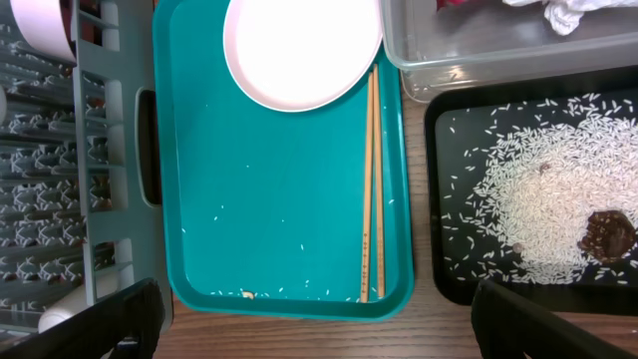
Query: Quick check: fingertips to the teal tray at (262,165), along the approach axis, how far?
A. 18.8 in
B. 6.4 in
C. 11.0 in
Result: C
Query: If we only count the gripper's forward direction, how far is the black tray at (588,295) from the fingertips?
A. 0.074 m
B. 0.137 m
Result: B
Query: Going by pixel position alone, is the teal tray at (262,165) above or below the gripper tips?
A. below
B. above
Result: B
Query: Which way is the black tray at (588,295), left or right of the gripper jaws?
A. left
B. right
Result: B
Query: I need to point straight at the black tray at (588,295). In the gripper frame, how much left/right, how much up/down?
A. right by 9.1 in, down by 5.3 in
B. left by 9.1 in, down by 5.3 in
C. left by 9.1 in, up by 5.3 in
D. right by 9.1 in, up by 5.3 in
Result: A
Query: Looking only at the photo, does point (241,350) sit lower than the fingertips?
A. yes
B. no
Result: A
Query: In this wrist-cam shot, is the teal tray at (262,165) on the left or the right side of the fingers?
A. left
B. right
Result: A
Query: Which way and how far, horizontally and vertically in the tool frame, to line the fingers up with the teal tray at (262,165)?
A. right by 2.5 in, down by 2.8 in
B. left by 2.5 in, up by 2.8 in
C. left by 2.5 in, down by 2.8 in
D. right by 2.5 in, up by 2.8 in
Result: C
